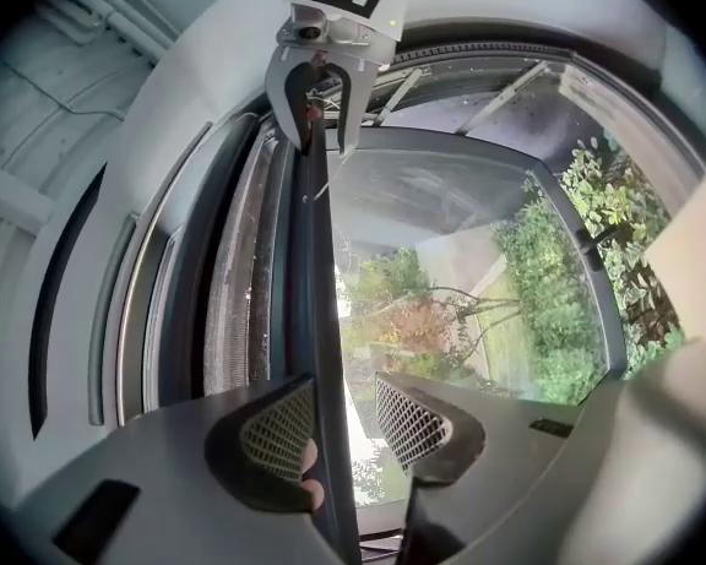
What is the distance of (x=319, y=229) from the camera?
133mm

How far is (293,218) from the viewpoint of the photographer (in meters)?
0.14

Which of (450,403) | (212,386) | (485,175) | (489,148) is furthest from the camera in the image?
(485,175)

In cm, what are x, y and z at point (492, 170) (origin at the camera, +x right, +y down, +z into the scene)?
(41.4, -33.1, 42.9)

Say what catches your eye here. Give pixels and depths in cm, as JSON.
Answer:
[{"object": "bar", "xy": [315, 276], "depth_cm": 12.2}]

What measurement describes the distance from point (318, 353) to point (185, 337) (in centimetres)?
13.4

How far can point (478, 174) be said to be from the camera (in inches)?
17.29

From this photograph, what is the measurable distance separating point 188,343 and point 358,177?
1.608 feet

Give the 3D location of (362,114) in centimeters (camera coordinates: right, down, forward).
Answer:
(1.0, -16.5, 14.5)

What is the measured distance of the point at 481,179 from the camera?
0.45 meters

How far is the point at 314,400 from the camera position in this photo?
0.10 meters

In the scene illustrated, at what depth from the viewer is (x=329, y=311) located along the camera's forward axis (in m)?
0.12

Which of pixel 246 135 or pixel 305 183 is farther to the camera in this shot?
pixel 246 135

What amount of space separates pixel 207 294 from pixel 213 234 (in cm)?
7.0

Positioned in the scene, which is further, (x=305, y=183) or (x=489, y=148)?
(x=489, y=148)

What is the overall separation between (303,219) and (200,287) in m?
0.13

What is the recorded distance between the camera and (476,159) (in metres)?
0.41

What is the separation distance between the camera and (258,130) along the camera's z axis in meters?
0.27
